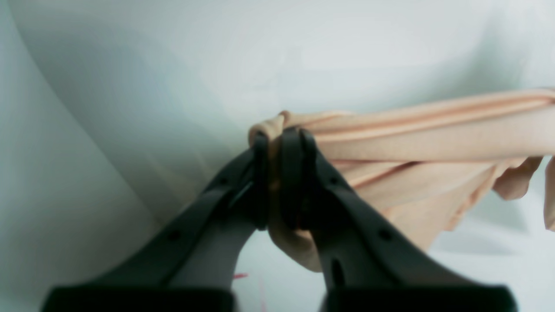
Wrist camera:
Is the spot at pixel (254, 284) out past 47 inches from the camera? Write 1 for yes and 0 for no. 0
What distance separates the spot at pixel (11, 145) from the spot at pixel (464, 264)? 34.9 inches
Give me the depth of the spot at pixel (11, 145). 16.5 inches
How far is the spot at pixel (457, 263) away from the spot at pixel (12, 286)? 32.3 inches
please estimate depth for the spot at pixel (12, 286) 15.6 inches
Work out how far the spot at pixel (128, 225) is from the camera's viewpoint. 25.0 inches
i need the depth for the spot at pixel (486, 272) 17.5 inches
